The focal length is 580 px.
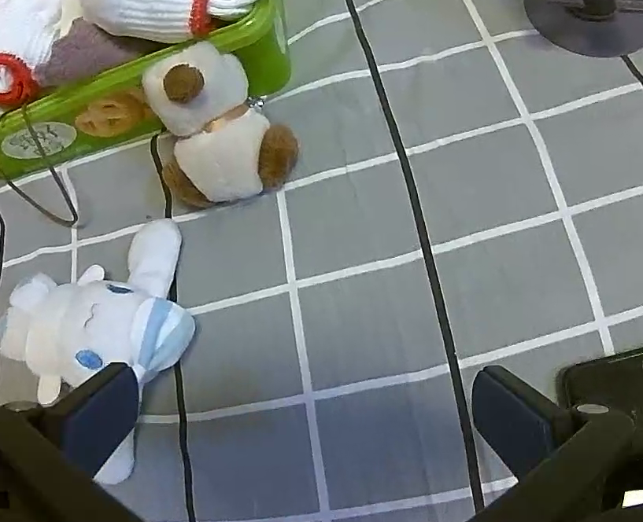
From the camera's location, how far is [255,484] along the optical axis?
0.888 feet

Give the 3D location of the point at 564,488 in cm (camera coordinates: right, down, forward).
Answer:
(3.1, 3.0, 6.7)

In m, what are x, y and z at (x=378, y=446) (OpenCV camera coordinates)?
(0.027, 0.085, 0.260)

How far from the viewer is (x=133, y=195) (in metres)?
0.353

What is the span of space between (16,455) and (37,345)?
23.8cm

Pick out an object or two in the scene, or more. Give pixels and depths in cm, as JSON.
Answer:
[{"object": "green basket", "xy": [271, 22], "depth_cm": 29.6}]

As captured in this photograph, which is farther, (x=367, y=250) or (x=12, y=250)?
(x=12, y=250)

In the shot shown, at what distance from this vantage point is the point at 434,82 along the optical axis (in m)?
0.318

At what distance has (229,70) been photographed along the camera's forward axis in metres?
0.286

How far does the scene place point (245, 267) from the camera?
31.4 centimetres

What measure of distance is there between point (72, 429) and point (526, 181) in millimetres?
248

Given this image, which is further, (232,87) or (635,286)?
(232,87)

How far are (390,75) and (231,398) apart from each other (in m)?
0.200

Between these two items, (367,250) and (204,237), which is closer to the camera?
(367,250)

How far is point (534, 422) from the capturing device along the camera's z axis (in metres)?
0.098

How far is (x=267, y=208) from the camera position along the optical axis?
323 millimetres

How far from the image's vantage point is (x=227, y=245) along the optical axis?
0.322m

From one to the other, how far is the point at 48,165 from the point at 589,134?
35.2 centimetres
